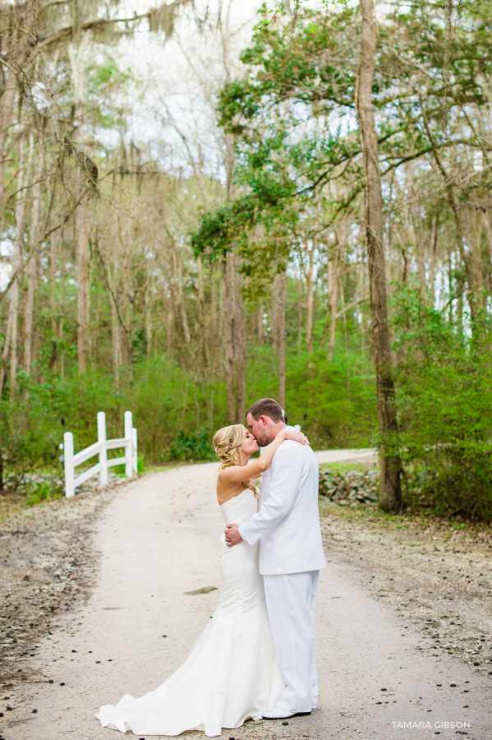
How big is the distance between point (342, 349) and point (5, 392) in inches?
781

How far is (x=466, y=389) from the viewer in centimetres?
1061

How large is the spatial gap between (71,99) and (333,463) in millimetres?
18295

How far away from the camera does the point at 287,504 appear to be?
394cm

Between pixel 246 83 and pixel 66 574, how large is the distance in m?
11.0

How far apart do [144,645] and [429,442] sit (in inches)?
275

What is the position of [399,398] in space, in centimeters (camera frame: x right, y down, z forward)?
(267, 49, 1180)

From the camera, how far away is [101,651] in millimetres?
5176

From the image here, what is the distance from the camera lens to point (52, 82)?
11602mm

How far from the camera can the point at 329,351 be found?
104ft

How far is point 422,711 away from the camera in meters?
3.75

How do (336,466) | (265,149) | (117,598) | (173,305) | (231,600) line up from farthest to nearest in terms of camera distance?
(173,305) → (336,466) → (265,149) → (117,598) → (231,600)

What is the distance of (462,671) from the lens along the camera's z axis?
441cm

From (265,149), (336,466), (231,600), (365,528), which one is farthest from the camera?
(336,466)

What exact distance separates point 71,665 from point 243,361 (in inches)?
936

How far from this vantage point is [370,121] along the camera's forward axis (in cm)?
1248

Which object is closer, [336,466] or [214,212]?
[214,212]

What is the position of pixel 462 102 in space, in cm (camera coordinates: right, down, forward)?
(435, -539, 1368)

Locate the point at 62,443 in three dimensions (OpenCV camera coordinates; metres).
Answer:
(-3.91, 1.57, 14.49)

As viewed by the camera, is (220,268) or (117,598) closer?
(117,598)

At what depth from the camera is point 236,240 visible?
15.4 meters

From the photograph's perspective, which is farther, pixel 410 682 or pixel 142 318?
pixel 142 318

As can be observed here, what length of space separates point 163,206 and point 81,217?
67.3 feet
